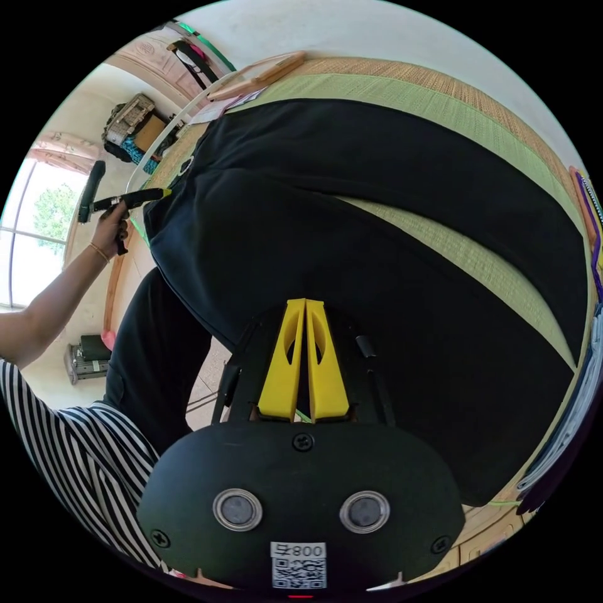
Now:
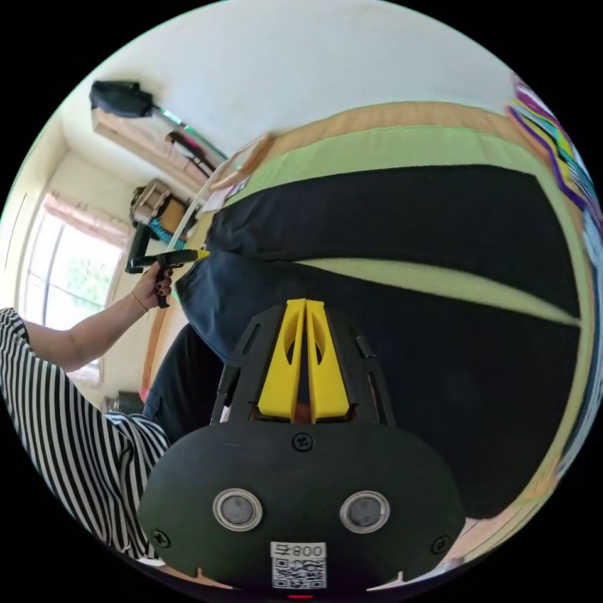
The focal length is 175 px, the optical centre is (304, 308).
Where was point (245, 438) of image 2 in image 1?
on the gripper
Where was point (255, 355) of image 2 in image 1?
on the gripper
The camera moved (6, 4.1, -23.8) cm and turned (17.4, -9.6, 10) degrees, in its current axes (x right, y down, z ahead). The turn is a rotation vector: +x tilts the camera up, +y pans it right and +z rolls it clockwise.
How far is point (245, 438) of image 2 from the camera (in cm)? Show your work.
Match in image 1: it moves with the camera, so can't triangulate
Depth ≈ 4.4 cm
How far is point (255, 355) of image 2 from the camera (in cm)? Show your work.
Match in image 1: it moves with the camera, so can't triangulate
Depth ≈ 7.7 cm
